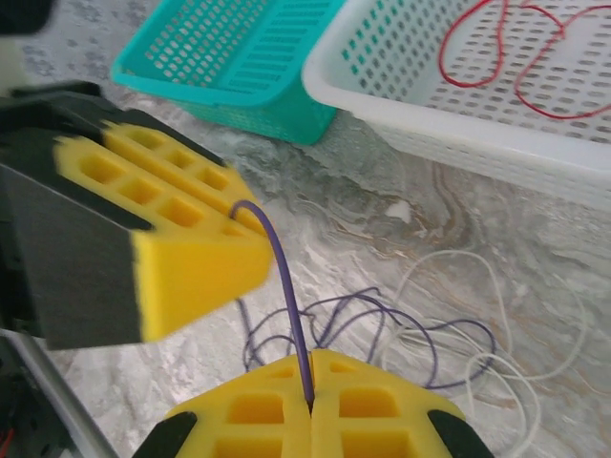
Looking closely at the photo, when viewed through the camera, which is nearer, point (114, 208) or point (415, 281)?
point (114, 208)

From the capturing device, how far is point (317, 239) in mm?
323

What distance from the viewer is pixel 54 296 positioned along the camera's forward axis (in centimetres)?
9.6

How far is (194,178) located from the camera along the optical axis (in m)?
0.113

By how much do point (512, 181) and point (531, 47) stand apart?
0.135m

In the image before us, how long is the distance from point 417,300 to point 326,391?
0.210m

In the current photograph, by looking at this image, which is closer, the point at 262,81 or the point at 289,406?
the point at 289,406

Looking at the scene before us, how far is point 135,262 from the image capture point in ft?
0.289

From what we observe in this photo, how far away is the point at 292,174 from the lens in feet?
1.207

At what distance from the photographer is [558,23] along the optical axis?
307 mm

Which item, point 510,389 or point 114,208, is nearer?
point 114,208

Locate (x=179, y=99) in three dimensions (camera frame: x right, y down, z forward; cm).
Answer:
(-11.0, -11.2, 32.1)

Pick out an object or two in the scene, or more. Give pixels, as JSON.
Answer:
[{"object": "white cable", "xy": [496, 286]}]

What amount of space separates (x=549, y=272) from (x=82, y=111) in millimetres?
265

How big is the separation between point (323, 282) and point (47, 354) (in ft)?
1.074

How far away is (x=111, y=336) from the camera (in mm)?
100

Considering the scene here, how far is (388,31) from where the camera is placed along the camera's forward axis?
0.960 ft

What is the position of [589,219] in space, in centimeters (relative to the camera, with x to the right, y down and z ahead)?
(18.5, -0.6, 24.2)
